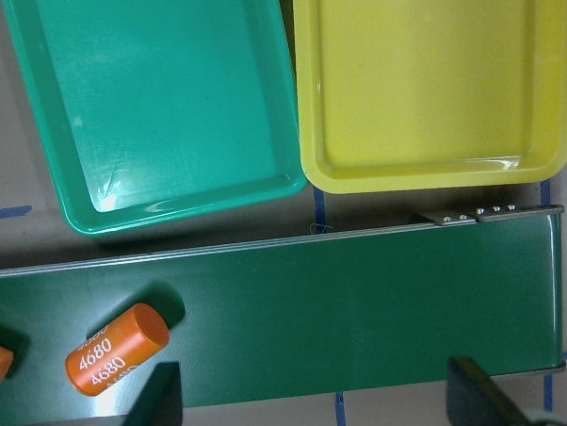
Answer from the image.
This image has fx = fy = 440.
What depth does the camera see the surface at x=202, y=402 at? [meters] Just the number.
0.417
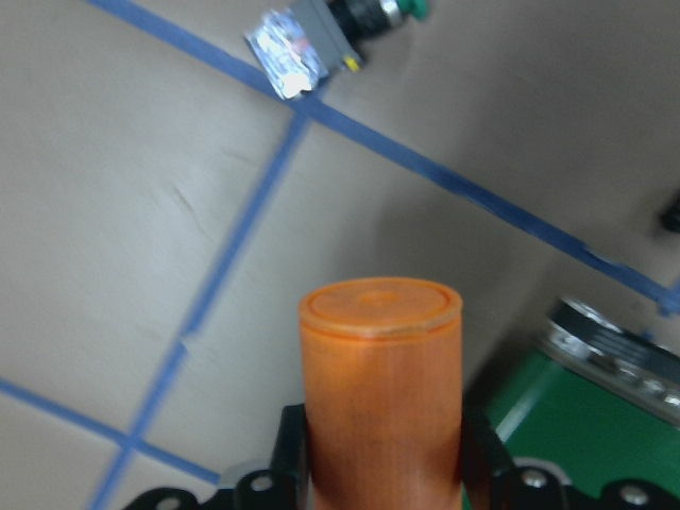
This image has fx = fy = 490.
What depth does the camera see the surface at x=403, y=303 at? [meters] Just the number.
0.138
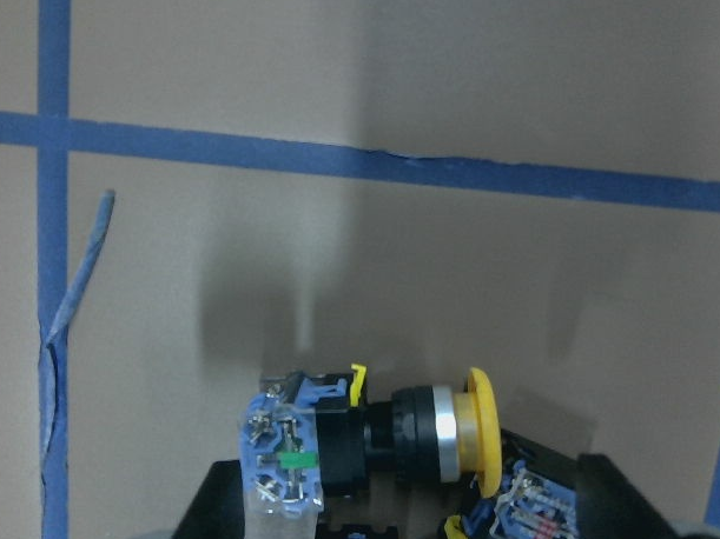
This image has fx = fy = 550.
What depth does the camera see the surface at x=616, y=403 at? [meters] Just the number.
0.194
